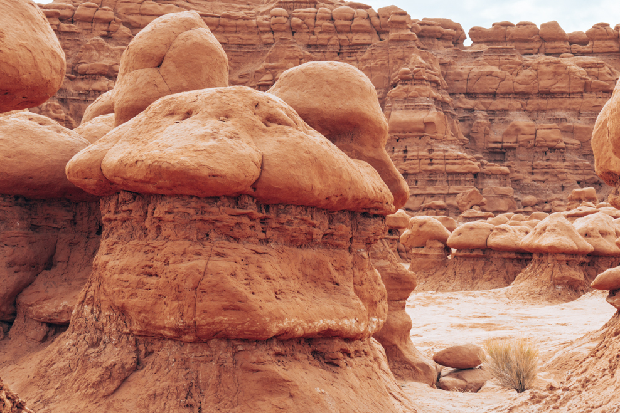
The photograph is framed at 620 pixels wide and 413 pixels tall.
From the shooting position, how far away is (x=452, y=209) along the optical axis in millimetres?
36516

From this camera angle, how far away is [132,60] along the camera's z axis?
336 inches

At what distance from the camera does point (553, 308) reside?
15.7 metres

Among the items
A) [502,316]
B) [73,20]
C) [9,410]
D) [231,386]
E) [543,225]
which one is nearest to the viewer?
[9,410]

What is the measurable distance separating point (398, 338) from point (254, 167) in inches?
157

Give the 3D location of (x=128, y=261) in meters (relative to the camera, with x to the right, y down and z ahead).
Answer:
(-1.44, 0.43, 6.51)

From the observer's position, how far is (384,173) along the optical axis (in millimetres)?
8375

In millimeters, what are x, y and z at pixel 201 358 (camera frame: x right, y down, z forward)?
(-838, 1196, 6425)

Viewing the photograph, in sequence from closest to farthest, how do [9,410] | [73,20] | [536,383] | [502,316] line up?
1. [9,410]
2. [536,383]
3. [502,316]
4. [73,20]

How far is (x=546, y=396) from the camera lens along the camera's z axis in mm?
4717

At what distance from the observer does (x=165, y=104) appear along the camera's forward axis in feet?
22.7

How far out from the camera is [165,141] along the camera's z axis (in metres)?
6.29

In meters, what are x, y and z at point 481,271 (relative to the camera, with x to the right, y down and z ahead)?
(4.52, 1.70, 19.88)

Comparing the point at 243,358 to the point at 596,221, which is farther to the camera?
the point at 596,221

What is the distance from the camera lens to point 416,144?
38.8 meters

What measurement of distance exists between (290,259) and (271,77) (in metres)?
35.0

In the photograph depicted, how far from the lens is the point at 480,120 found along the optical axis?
140 feet

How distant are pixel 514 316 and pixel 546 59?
31138 millimetres

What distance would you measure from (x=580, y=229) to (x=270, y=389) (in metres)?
13.3

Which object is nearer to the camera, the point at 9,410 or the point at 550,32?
the point at 9,410

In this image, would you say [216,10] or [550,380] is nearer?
[550,380]

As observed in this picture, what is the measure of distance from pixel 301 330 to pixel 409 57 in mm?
37346

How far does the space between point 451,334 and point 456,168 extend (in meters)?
24.9
